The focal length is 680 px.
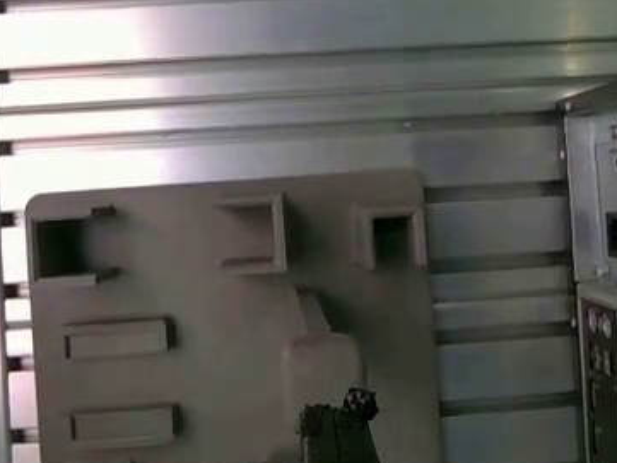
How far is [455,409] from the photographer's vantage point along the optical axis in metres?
0.391

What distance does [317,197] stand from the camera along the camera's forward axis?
372 millimetres

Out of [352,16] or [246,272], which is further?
[352,16]

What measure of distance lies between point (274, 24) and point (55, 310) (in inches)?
7.78

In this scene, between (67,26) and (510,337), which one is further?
(510,337)

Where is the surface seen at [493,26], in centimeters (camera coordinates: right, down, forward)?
(10.4, -11.6, 37.6)

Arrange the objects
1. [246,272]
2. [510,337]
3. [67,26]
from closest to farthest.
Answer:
[246,272], [67,26], [510,337]

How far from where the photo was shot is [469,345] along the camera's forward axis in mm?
387

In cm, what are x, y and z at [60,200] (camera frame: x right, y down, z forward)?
(-13.6, -1.7, 36.7)

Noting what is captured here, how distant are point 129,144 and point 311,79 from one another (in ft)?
0.355

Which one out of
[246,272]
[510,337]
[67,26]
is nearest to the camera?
[246,272]

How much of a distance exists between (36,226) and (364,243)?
0.162 m

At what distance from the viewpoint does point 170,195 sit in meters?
0.368

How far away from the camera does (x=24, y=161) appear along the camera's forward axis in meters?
0.370

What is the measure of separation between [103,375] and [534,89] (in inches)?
11.26

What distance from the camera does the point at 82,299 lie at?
14.53 inches

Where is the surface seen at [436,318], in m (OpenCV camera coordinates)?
(0.071, 0.048, 0.385)

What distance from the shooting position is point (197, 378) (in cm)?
37.4

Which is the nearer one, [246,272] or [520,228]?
[246,272]

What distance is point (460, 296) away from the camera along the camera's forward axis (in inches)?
15.22

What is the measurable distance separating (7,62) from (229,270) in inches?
6.82

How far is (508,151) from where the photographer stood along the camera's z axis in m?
0.381

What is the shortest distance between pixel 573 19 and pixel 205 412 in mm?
300
